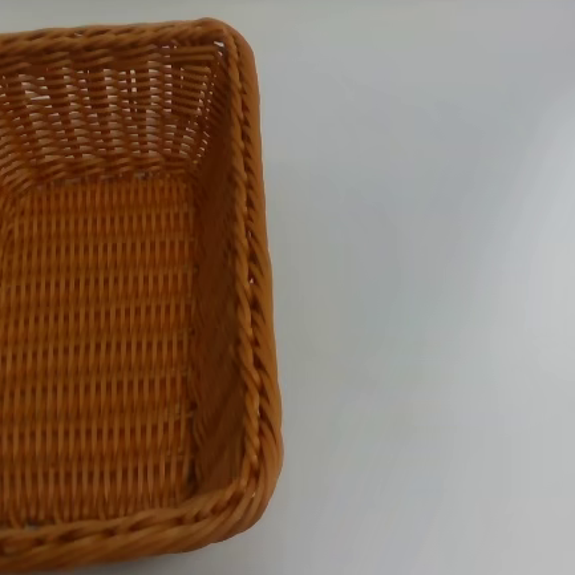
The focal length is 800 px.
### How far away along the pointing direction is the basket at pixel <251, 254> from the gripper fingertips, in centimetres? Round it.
approximately 21 cm

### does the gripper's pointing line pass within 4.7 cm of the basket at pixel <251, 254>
yes

